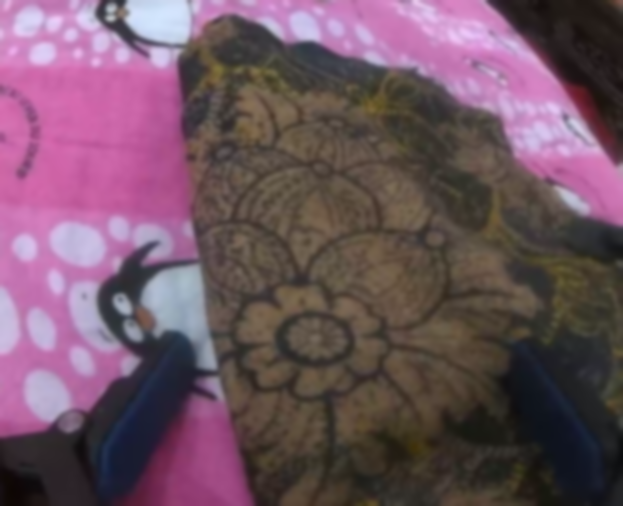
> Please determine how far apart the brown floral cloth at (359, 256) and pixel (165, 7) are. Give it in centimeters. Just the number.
15.3
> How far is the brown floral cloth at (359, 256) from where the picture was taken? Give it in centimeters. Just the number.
10.0
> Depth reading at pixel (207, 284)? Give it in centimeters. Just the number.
9.9
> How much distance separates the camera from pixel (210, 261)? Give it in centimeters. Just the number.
10.0
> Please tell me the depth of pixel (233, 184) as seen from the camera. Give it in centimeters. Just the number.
10.6
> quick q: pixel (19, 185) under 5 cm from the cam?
No
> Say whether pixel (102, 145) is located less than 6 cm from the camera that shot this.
No
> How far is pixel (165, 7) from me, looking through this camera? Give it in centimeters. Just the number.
15.4
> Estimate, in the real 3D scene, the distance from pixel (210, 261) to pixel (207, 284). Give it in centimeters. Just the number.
0.6
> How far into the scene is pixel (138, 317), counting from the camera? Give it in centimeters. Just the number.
10.2
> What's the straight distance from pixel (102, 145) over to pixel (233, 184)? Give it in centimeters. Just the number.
5.8
